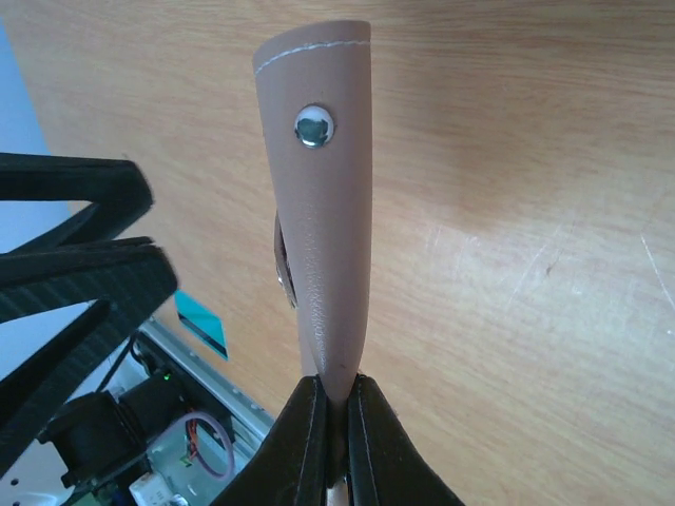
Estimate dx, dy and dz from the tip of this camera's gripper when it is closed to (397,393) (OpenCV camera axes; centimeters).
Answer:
(3.6, 5.0, 14.7)

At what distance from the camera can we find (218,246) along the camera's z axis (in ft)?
1.044

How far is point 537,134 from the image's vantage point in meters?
0.137

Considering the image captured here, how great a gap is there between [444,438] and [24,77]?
1.855 ft

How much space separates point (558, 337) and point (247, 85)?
0.193m

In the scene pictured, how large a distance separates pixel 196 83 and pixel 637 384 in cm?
26.7

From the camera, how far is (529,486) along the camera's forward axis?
20.2cm

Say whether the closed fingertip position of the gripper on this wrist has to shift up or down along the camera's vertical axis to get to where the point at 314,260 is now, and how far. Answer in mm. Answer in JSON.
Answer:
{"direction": "up", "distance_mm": 32}

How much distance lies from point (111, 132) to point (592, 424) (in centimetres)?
40.7

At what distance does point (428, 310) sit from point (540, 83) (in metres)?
0.110

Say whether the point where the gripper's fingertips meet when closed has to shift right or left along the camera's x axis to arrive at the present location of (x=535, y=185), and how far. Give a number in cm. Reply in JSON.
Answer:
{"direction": "right", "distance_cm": 7.0}

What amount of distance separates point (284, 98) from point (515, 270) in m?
0.127

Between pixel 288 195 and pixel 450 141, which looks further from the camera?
pixel 450 141

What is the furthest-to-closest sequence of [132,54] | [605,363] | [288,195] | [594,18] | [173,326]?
[173,326] → [132,54] → [605,363] → [594,18] → [288,195]

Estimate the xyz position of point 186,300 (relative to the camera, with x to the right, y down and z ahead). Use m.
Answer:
(-0.146, 0.050, 0.407)

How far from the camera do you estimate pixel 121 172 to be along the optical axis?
11.9cm

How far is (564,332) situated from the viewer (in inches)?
6.23

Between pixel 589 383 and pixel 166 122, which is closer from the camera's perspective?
pixel 589 383

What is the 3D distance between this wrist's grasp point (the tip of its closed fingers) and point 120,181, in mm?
87

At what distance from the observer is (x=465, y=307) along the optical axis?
185 mm

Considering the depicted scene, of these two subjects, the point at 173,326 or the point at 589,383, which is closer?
the point at 589,383

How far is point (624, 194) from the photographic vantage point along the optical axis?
12.7 centimetres

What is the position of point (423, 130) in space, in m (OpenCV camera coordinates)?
(0.035, -0.048, 0.165)

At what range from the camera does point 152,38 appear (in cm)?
26.6

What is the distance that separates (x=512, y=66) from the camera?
0.134m

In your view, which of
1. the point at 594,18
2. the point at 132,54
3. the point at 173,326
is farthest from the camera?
the point at 173,326

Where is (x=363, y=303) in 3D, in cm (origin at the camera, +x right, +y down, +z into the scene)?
(0.5, 1.0, 7.9)
